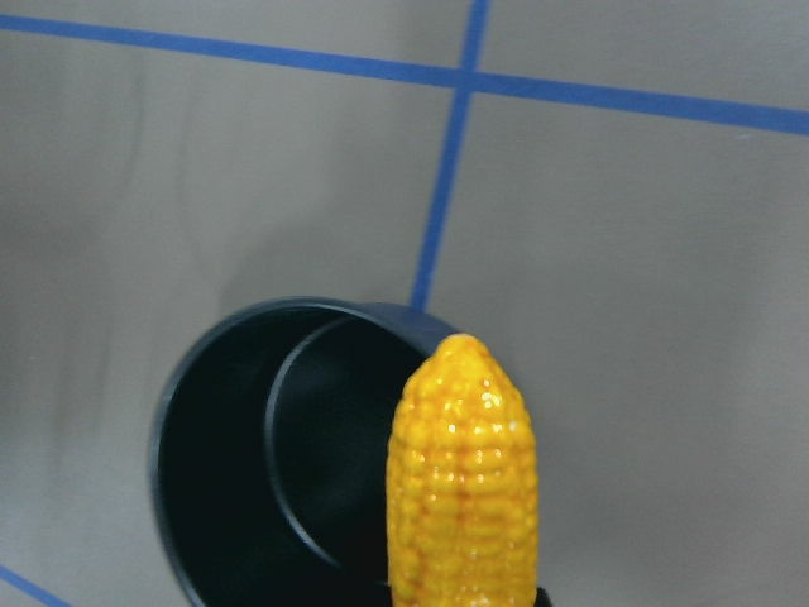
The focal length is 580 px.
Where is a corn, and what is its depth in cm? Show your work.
Location: (462, 490)
Endpoints: (387, 470), (535, 470)
Span in pixels = 535 - 387 = 148 px
True span ≈ 3.4 cm
Distance = focal length · true span / span in pixels = 580 · 3.4 / 148 = 13.3 cm
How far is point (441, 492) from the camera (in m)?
0.126
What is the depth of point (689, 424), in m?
0.277
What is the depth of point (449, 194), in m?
0.313
